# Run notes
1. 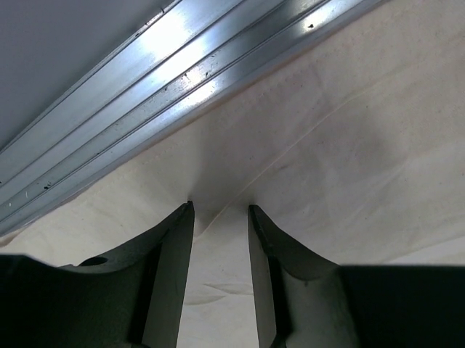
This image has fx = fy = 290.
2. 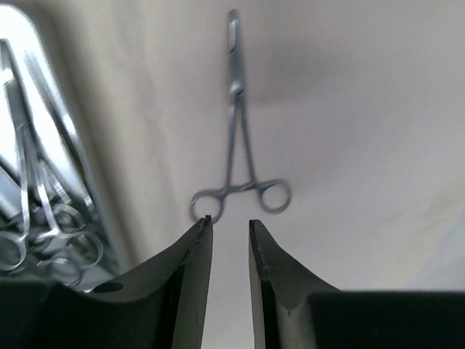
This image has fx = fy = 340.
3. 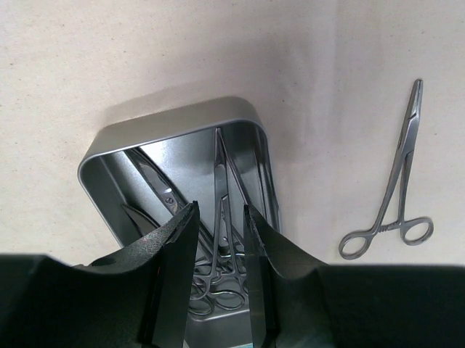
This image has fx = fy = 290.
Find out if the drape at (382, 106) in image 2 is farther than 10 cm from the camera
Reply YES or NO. YES.
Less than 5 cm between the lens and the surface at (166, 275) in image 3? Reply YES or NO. NO.
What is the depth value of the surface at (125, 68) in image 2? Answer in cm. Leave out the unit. 18.4
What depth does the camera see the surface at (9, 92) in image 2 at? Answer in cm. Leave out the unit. 17.9
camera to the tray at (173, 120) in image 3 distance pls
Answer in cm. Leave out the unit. 13.7
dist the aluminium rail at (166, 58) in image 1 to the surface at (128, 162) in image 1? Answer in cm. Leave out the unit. 5.9
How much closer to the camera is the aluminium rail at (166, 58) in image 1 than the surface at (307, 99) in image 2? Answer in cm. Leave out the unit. 8.6
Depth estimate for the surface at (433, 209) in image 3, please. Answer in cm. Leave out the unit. 20.8
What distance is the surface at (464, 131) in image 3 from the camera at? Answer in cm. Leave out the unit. 17.1
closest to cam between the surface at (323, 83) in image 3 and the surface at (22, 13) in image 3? surface at (22, 13) in image 3
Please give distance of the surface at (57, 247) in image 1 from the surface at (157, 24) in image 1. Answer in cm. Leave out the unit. 16.2
